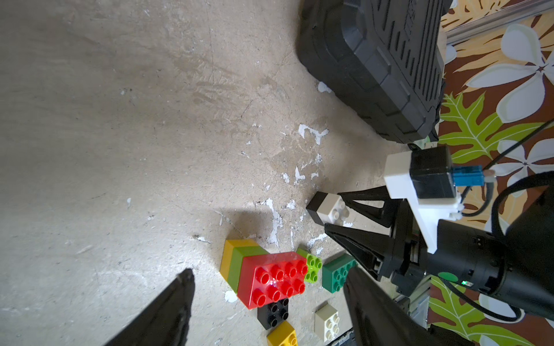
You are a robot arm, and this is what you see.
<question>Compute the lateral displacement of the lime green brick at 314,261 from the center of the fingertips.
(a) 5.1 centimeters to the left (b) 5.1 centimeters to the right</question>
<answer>b</answer>
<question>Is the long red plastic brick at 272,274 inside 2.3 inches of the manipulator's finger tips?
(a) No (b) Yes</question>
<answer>a</answer>
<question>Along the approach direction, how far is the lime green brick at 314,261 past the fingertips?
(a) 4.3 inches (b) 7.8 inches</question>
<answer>a</answer>
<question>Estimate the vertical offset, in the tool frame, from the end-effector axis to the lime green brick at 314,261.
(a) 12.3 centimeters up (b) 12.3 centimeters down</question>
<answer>b</answer>
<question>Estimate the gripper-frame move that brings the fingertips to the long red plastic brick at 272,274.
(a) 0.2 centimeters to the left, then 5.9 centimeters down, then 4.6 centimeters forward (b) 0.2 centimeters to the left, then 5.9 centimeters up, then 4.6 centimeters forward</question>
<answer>a</answer>
